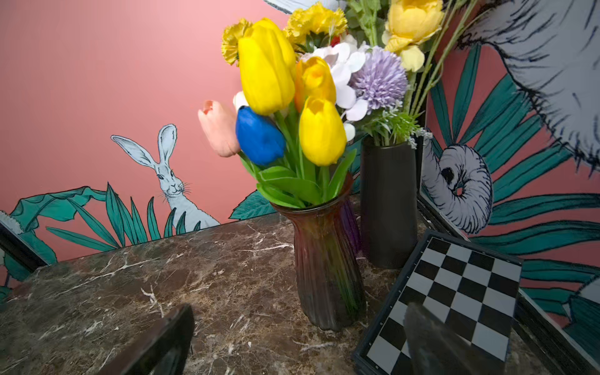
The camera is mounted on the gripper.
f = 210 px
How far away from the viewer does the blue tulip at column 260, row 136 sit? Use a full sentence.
The blue tulip at column 260, row 136 sits 163 millimeters from the camera.
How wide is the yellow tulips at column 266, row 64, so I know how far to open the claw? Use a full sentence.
The breadth of the yellow tulips at column 266, row 64 is about 40 millimeters.
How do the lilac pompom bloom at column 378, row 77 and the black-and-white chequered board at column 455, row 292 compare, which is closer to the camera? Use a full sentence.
For the lilac pompom bloom at column 378, row 77 versus the black-and-white chequered board at column 455, row 292, closer to the camera is the lilac pompom bloom.
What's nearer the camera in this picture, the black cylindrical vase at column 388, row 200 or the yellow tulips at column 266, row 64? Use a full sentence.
Out of the black cylindrical vase at column 388, row 200 and the yellow tulips at column 266, row 64, closest to the camera is the yellow tulips.
